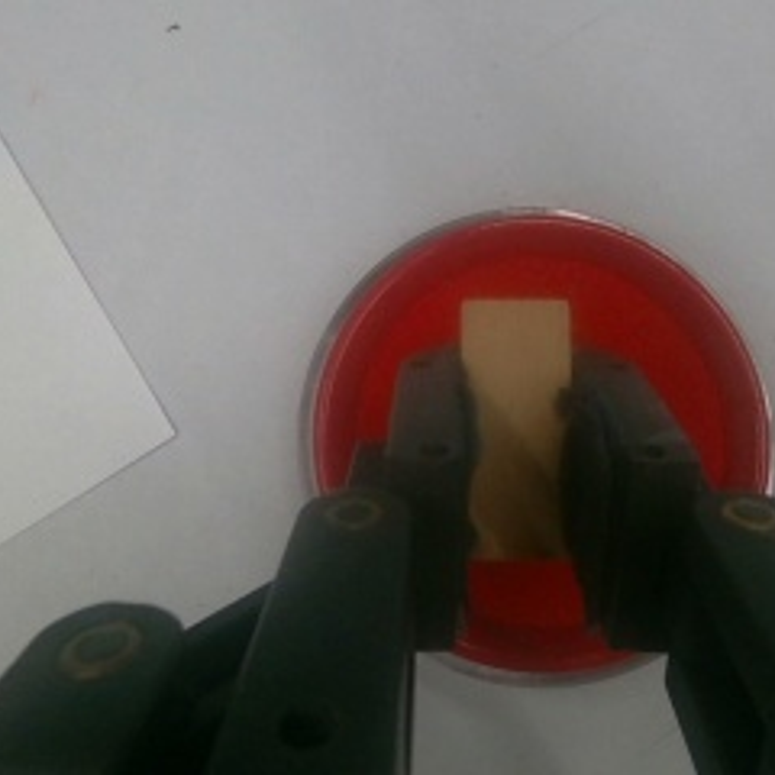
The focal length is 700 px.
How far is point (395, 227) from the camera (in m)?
0.136
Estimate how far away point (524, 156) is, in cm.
13.9
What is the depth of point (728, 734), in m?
0.063
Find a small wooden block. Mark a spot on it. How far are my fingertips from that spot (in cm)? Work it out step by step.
Where the fingertips would meet: pixel (509, 428), depth: about 11.2 cm
Small wooden block: pixel (515, 330), depth: about 9.4 cm
Forward = object depth - fingertip depth = 9.4 - 11.2 = -1.8 cm
Right of the fingertips: about -0.1 cm
Down from the fingertips: about -1.4 cm
Total distance = sqrt(forward^2 + right^2 + down^2) = sqrt((-1.8)^2 + (-0.1)^2 + (-1.4)^2) = 2.3 cm
